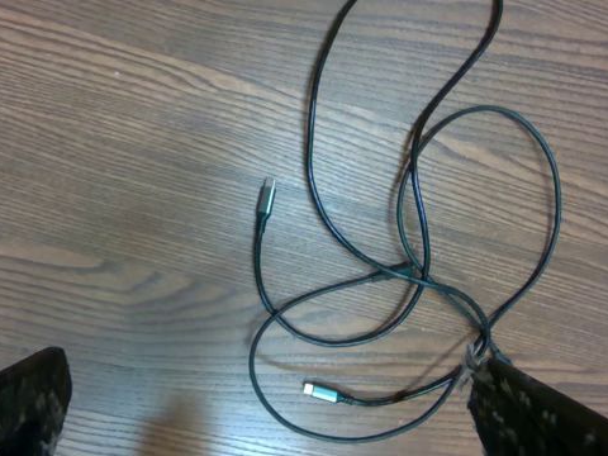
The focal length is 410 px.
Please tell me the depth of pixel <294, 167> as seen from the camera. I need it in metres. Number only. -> 0.326
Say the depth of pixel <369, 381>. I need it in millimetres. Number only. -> 351
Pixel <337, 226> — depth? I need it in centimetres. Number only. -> 33.6
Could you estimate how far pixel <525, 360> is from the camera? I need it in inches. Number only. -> 14.8
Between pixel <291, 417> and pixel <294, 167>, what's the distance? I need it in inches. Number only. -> 8.1
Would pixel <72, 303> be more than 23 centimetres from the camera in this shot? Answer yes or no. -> Yes.
